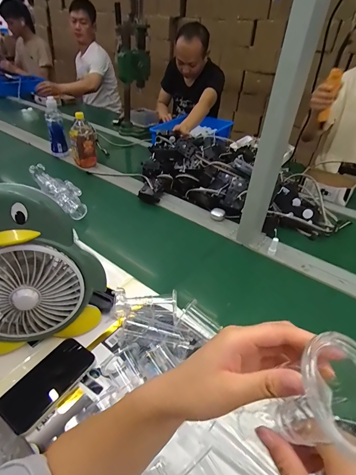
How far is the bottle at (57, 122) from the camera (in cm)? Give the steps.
Endpoints: (47, 96), (61, 157)
True size: about 26.4 cm
Apparent size = sqrt((61 - 47)^2 + (157 - 96)^2) = 63 px
Focal length: about 290 px
Depth = focal length * true size / apparent size = 290 * 26.4 / 63 = 121.5 cm
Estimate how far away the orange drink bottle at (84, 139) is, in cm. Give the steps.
Endpoints: (79, 111), (87, 168)
True size: about 23.0 cm
Apparent size = sqrt((87 - 79)^2 + (168 - 111)^2) = 58 px
Depth = focal length * true size / apparent size = 290 * 23.0 / 58 = 115.0 cm
